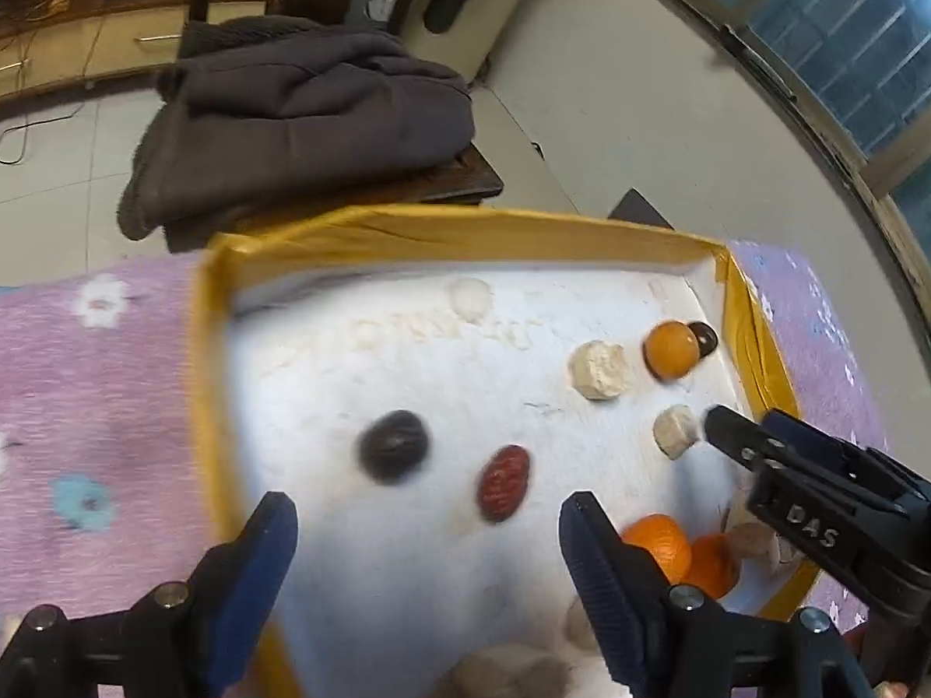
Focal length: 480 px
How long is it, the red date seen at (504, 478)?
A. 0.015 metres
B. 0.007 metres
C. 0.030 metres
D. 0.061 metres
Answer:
C
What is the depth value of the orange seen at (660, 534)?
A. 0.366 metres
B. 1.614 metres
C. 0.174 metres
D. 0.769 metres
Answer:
C
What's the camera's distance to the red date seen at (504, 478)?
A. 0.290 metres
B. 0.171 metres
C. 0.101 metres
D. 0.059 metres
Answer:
B
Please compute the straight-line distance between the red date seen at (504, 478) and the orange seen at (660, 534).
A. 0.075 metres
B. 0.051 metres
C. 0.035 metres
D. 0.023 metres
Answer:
A
